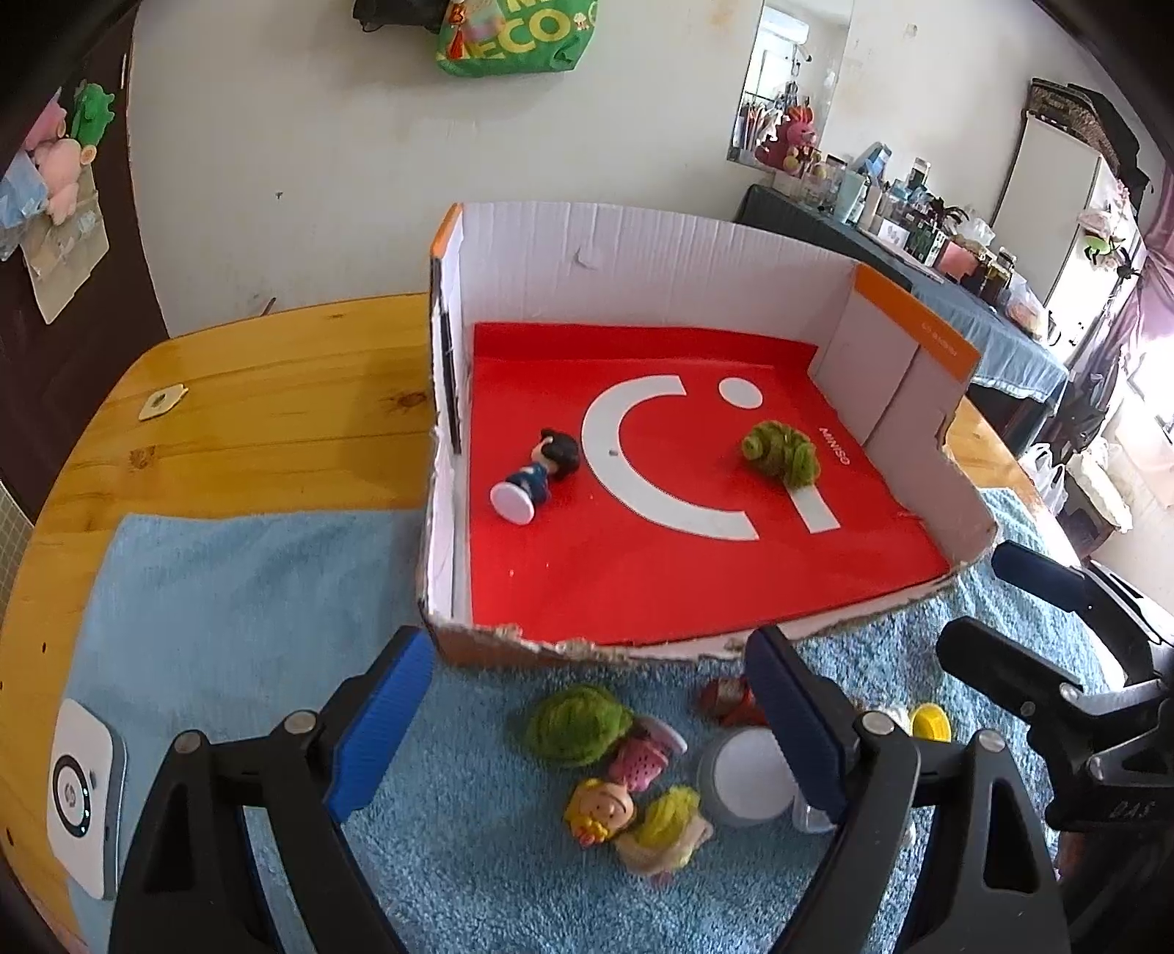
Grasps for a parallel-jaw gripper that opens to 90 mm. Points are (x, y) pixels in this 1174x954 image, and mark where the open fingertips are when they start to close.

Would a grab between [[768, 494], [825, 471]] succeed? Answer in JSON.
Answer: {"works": true}

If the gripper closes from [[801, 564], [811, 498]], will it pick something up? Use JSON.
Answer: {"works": false, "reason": "finger_hits_object"}

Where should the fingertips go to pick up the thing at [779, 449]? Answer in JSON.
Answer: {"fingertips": [[729, 418], [831, 517]]}

